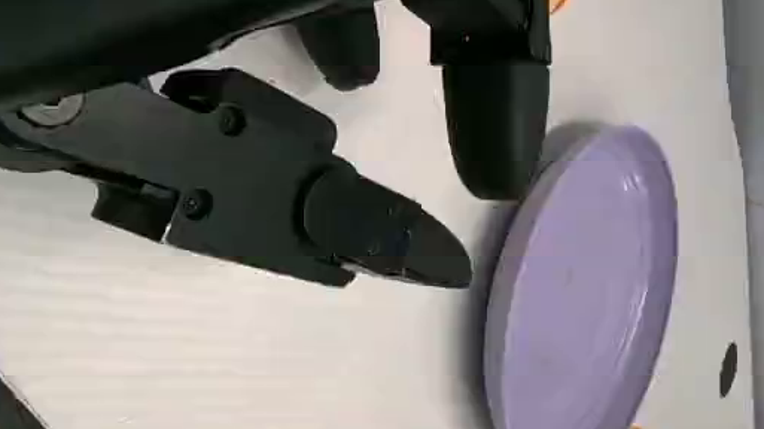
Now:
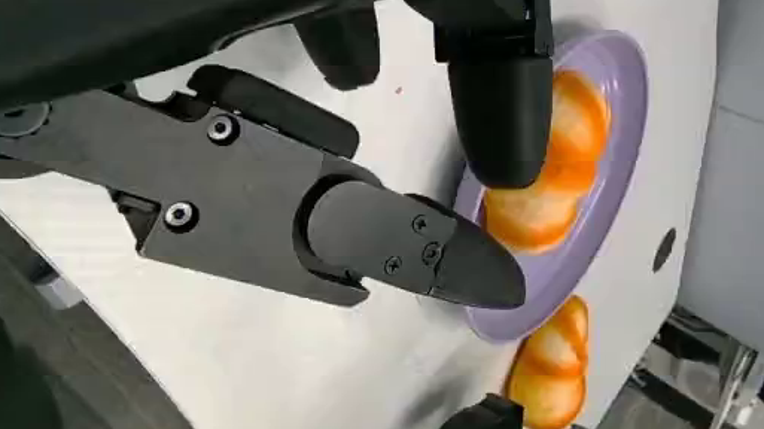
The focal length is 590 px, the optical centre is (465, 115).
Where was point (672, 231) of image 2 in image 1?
[732, 347]
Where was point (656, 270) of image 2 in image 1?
[723, 395]
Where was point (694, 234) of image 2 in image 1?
[757, 348]
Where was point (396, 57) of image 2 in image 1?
[406, 165]
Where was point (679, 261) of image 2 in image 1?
[748, 383]
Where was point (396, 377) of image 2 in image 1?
out of view
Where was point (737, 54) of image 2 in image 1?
[760, 144]
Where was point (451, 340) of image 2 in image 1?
out of view
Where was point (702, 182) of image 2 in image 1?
[753, 287]
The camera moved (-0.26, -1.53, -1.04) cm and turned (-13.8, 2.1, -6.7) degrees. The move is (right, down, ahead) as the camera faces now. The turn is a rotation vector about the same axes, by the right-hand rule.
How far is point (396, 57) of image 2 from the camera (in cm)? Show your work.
Same point in image 1: (406, 165)
Lens distortion: small
Corrected for the turn = (406, 165) rotated by (13.8, -2.1, 6.7) degrees = (386, 14)
Parallax in y = 14 - 57 = -43 px
Pixels from centre = 14 - 115 = -101 px
Depth = (focal length * move down - pixels from centre * move ahead) / parallax = (590 * (-1.53) - (-101) * (-1.04)) / (-43) = (-902.7 - 105.04) / (-43) = -1007.74 / (-43) = 23.4 cm
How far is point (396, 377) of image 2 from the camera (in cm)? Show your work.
Same point in image 1: out of view, so can't triangulate
Depth: about 31.6 cm
